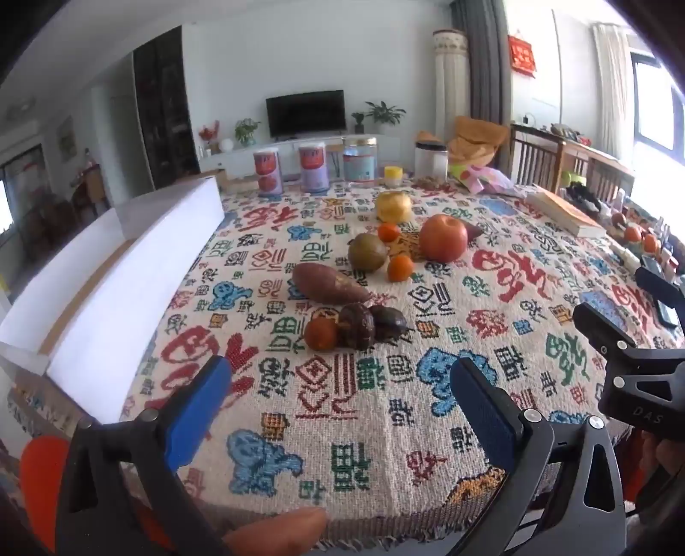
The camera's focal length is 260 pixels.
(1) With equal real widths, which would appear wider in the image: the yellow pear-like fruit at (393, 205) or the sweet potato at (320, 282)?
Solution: the sweet potato
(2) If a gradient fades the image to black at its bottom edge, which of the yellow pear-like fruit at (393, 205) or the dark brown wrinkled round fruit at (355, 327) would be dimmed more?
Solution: the dark brown wrinkled round fruit
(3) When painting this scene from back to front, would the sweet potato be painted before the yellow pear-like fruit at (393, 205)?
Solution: no
